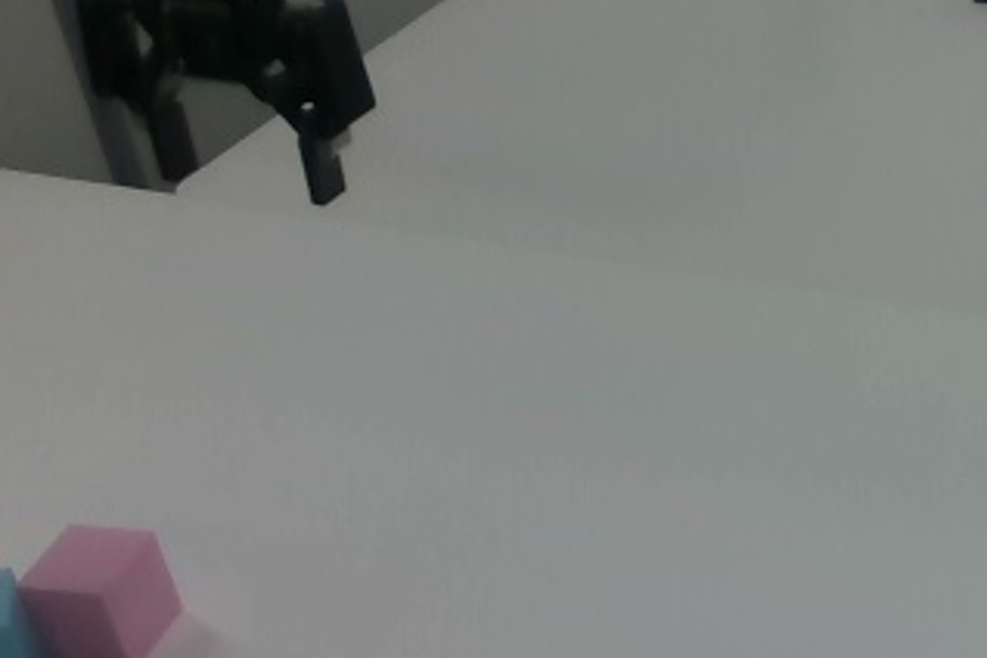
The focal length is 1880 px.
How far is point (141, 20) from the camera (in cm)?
91.6
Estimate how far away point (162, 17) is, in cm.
90.9
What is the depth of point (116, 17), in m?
0.93
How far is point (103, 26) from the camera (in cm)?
92.7
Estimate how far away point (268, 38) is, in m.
0.89
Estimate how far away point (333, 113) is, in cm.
89.4
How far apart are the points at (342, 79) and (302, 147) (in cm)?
3.9
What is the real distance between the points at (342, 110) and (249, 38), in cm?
5.5
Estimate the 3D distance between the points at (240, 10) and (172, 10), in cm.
4.2
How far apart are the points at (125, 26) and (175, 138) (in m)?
0.06
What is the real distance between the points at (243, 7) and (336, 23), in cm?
4.4
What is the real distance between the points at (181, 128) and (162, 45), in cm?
7.0
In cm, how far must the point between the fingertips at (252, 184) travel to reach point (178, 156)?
4.5
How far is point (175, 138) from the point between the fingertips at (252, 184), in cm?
4.8
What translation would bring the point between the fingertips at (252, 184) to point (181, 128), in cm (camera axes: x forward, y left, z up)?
0.9, 3.9, 3.0
